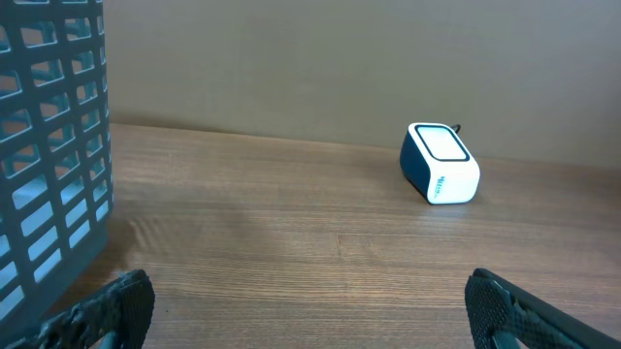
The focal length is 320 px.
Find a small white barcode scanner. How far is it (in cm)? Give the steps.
Pixel: (439, 164)
Edges: (409, 125), (464, 202)
Size in the image = sqrt((464 - 409)^2 + (202 - 125)^2) = 95 px
Physical size: about 14.5 cm
Distance from the camera = focal length * physical size / size in the image = 320 * 14.5 / 95 = 48.8 cm
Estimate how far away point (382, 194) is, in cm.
48.2
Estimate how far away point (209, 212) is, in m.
0.392
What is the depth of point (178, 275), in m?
0.301
